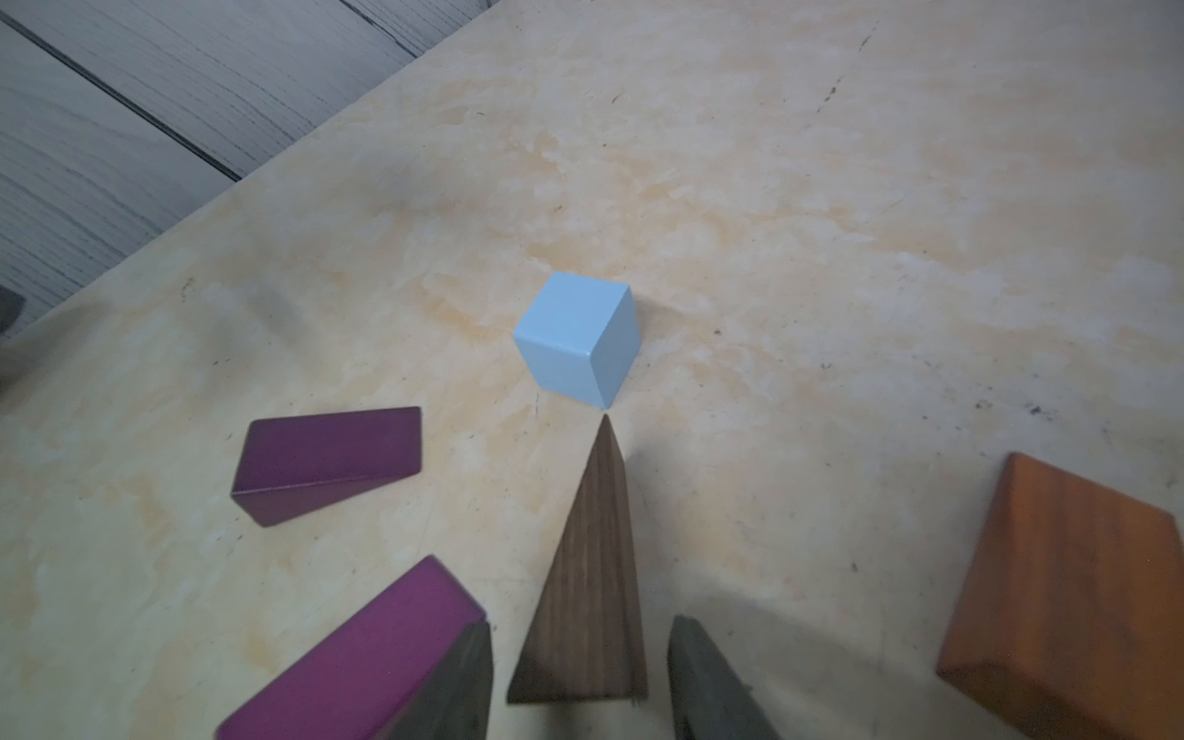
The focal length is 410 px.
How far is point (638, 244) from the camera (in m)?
0.188
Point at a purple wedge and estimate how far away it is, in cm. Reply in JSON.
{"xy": [359, 645], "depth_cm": 10.5}
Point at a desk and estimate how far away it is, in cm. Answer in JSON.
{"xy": [834, 192], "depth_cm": 17.5}
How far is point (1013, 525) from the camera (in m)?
0.091
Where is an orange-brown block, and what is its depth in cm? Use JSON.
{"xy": [1065, 590], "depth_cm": 8.0}
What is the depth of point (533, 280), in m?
0.192
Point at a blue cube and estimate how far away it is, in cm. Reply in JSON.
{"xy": [578, 337], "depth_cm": 12.4}
